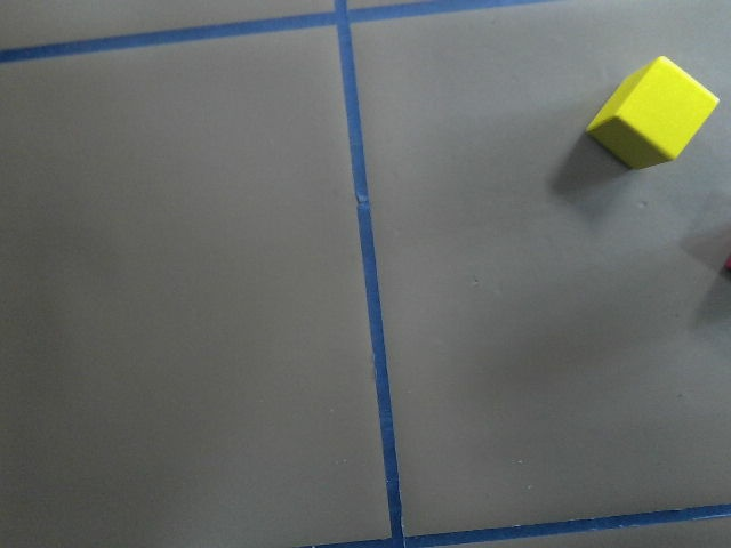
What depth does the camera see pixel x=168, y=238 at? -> The camera is 15.1 in from pixel x=168, y=238.
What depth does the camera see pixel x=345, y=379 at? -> The camera is 15.4 in from pixel x=345, y=379.
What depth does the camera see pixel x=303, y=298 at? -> The camera is 15.2 in from pixel x=303, y=298.
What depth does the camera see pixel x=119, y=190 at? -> The camera is 15.1 in from pixel x=119, y=190.
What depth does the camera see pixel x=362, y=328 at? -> The camera is 15.3 in from pixel x=362, y=328.
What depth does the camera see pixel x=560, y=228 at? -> The camera is 15.1 in from pixel x=560, y=228.
